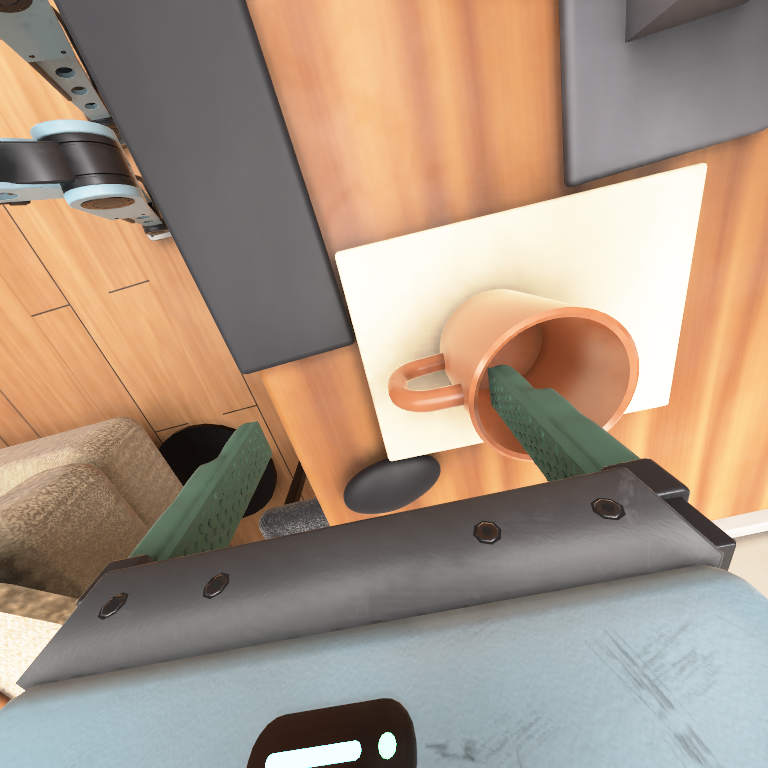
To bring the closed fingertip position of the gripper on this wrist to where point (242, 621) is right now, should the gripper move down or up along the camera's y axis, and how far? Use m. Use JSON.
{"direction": "down", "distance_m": 0.025}

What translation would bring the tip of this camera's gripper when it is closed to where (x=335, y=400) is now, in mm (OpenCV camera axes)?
(-35, 0, 103)

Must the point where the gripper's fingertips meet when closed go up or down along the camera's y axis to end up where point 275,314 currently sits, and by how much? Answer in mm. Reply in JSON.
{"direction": "up", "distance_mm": 61}

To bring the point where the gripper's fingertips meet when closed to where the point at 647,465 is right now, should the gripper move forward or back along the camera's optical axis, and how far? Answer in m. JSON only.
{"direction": "back", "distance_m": 0.079}

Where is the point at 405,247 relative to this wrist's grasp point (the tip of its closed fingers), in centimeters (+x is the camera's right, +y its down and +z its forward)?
(1.7, -9.6, 3.6)

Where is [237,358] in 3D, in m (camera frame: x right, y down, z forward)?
(-0.106, -0.018, 0.226)

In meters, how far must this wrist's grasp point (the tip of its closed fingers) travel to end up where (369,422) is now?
0.114

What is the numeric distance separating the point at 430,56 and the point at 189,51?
0.414ft

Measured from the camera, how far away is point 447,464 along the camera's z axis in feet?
0.935

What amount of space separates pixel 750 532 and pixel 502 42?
201.6 cm

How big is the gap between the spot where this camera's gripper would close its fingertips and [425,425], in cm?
9.5

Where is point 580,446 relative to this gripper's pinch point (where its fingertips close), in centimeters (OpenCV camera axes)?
(5.8, 0.3, -6.7)

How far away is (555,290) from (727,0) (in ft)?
0.480

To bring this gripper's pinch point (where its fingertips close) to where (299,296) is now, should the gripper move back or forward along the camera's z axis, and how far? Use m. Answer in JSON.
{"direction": "forward", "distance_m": 0.058}

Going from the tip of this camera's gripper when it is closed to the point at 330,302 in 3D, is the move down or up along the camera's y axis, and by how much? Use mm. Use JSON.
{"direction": "up", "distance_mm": 69}

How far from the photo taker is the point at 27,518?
20.95 inches

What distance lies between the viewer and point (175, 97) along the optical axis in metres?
0.167

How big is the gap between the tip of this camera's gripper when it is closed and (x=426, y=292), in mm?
92

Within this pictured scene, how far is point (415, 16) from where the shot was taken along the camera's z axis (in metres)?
0.167

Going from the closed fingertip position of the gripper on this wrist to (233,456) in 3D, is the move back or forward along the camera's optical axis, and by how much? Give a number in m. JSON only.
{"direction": "back", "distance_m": 0.026}
